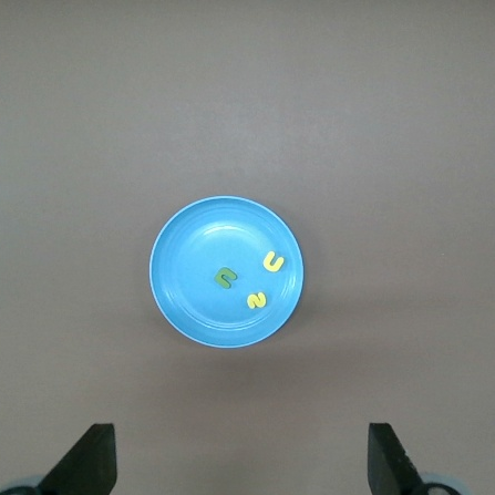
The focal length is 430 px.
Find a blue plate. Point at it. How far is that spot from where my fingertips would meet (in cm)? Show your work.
Where the fingertips would meet: pixel (243, 432), depth ≈ 16.4 cm
Blue plate: pixel (228, 292), depth ≈ 57.4 cm
Ahead = object depth − fingertip depth = 57.4 − 16.4 = 41.0 cm
Right of the fingertips ≈ -4.5 cm
Down from the fingertips ≈ -3.3 cm
Straight-line distance = √(ahead² + right² + down²) = √(41.0² + (-4.5)² + (-3.3)²) = 41.4 cm
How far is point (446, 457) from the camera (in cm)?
61.1
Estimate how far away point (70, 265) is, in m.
0.575
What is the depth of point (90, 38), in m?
0.536
